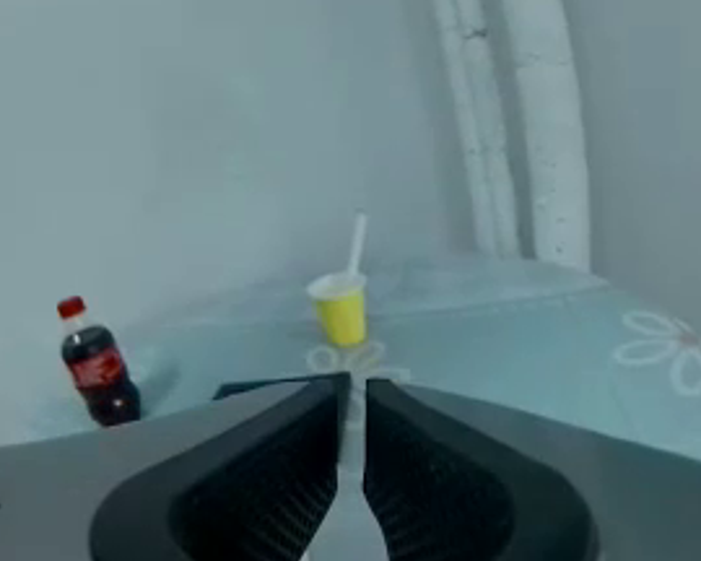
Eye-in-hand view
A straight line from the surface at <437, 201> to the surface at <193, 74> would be 0.675 m long.
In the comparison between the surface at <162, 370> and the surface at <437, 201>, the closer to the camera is the surface at <162, 370>.
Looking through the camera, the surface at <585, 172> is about 0.508 m away.
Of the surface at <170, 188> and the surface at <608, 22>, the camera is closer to the surface at <608, 22>.
